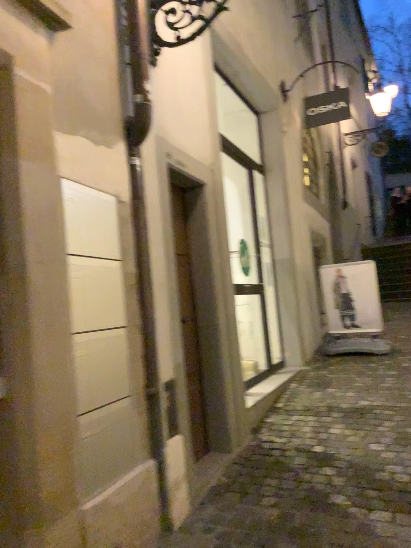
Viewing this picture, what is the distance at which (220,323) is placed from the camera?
10.8ft

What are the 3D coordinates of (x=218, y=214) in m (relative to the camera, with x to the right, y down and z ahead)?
(0.10, -0.40, 3.41)

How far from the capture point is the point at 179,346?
2627 mm

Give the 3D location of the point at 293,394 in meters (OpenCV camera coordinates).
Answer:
(0.82, 1.17, 4.23)

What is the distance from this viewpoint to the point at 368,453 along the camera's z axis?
290cm

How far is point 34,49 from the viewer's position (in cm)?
174

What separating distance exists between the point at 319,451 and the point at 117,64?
2633 millimetres

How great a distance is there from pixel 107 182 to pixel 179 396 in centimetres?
121

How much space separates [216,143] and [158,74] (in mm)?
912

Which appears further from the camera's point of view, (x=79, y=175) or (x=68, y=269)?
(x=79, y=175)

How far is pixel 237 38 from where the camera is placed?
424 centimetres

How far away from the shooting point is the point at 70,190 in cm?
186

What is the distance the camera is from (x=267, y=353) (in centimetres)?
489

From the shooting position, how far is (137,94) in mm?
2402

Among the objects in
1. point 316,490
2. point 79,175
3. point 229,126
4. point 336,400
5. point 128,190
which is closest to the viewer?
point 79,175

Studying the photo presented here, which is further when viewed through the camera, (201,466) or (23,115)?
(201,466)

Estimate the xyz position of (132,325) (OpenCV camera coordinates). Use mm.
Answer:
(-346, 276, 2197)

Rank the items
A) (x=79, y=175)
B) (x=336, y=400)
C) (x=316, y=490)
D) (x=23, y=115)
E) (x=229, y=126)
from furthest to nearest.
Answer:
(x=229, y=126) → (x=336, y=400) → (x=316, y=490) → (x=79, y=175) → (x=23, y=115)

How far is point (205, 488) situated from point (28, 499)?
4.38 feet

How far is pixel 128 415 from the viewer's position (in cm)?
207

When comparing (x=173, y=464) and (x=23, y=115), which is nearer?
(x=23, y=115)

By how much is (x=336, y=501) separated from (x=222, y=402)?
1023 mm

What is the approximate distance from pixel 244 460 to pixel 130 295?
1.53m
